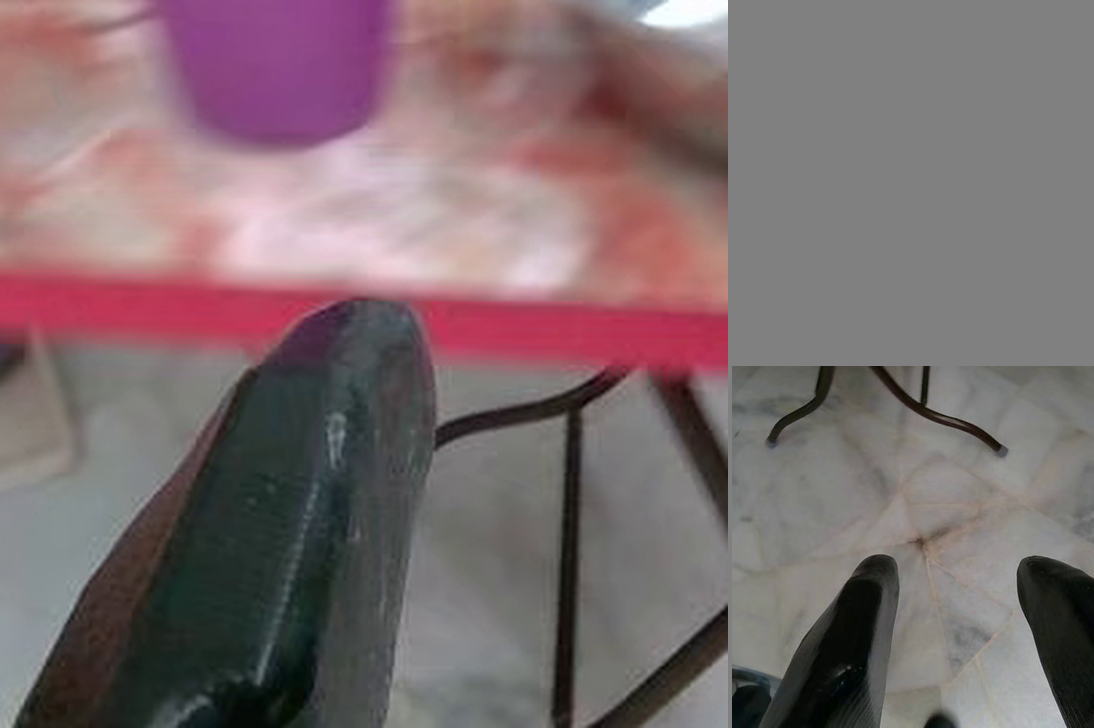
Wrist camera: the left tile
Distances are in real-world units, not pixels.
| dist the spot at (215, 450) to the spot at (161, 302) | 0.172 meters |
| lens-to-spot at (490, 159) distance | 0.264 meters |
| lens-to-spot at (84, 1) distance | 0.361 meters |
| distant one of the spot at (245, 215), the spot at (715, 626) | The spot at (715, 626) |
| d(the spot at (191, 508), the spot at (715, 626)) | 0.665 meters |
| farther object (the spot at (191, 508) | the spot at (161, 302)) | The spot at (161, 302) |
